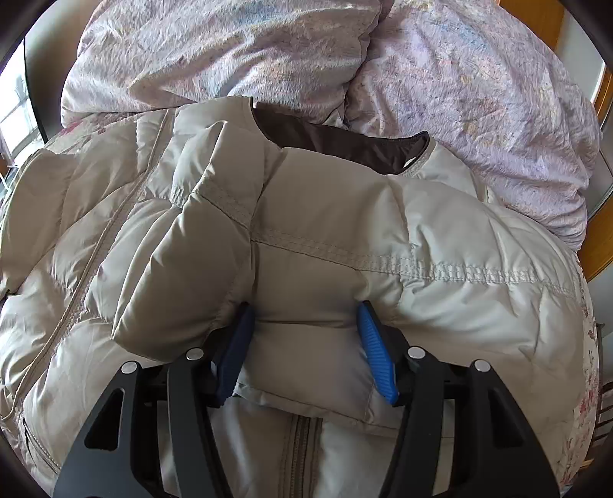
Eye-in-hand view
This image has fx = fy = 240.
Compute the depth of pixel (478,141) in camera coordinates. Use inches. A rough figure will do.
9 in
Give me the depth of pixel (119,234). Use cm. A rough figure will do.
12 cm
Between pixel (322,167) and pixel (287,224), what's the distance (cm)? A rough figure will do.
4 cm
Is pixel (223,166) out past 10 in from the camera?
No
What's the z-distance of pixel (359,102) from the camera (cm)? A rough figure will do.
24 cm
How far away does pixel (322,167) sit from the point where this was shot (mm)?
140 mm
